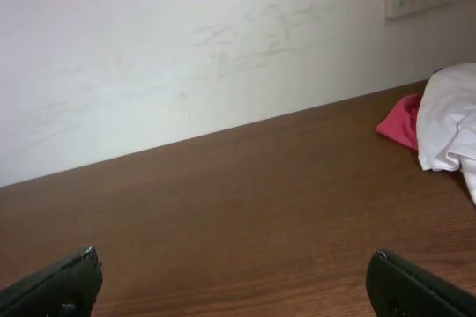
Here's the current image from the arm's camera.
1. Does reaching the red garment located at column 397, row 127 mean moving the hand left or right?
right
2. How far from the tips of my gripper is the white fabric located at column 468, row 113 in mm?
about 434mm
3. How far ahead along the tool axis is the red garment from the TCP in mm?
about 348mm
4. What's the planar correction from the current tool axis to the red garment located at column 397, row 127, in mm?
250mm to the right / 68mm down
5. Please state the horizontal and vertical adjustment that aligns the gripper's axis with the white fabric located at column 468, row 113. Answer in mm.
312mm to the right / 32mm down
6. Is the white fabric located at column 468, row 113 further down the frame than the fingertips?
no
